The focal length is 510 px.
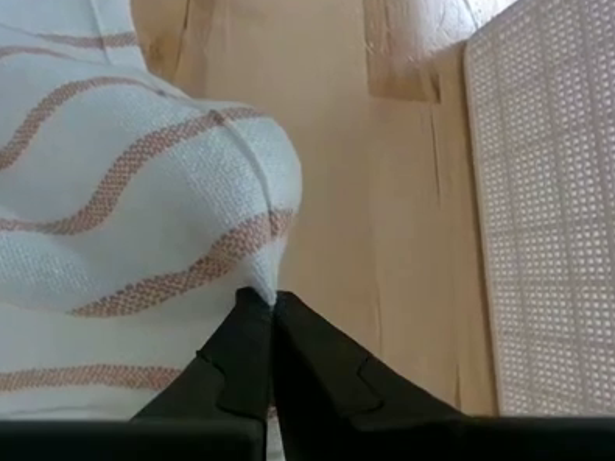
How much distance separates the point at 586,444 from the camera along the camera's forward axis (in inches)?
1.57

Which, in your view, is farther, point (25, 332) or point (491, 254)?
point (491, 254)

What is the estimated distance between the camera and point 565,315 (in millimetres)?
247

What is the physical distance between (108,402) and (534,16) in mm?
250

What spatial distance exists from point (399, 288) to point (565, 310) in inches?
2.86

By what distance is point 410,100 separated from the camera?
279 millimetres

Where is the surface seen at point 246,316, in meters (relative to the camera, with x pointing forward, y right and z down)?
(0.091, -0.011, 0.016)

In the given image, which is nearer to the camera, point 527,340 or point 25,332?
point 25,332

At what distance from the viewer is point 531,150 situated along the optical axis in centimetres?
25.9

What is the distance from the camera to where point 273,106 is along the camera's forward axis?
23.9 centimetres

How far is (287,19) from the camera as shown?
24.8 cm

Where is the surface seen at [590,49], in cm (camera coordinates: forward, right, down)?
(22.8, 11.6, -7.5)

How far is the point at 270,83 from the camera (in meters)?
0.240

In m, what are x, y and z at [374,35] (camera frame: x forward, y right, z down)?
(0.272, 0.034, -0.102)

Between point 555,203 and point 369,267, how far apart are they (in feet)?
0.287

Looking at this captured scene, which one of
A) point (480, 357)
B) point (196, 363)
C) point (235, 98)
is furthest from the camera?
point (480, 357)

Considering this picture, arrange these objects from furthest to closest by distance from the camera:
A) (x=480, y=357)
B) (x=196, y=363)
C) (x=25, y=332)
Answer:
1. (x=480, y=357)
2. (x=25, y=332)
3. (x=196, y=363)

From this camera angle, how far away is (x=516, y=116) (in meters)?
0.265

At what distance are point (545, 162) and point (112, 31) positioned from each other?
202 millimetres

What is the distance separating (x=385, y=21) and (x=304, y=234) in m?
0.125

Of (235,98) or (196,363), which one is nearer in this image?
(196,363)

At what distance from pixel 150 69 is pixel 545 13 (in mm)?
180

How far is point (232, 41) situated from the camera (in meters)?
0.233
